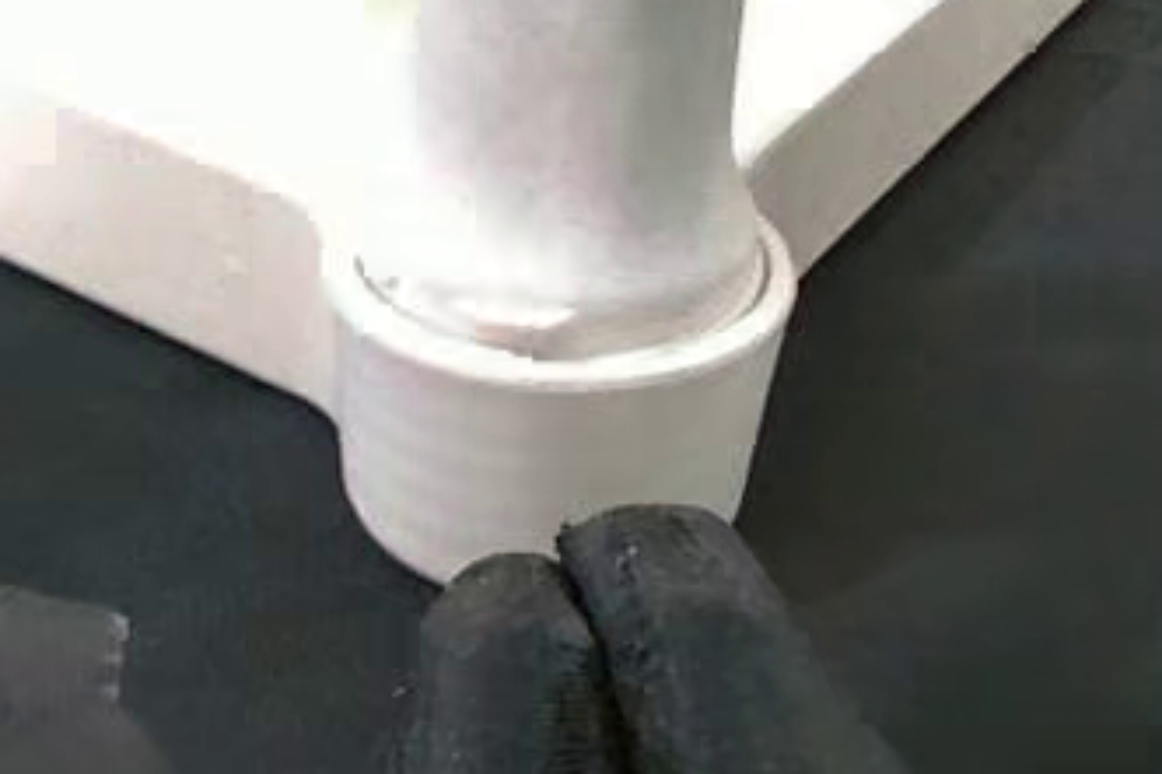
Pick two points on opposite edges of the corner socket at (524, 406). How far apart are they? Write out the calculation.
Real span ≈ 4.6 cm
Endpoints: (338, 428), (773, 377)
Span in pixels = √((773 − 338)² + (428 − 377)²) = 438 px
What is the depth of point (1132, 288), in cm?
21.9
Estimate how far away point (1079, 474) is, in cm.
18.2
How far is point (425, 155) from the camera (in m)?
0.131
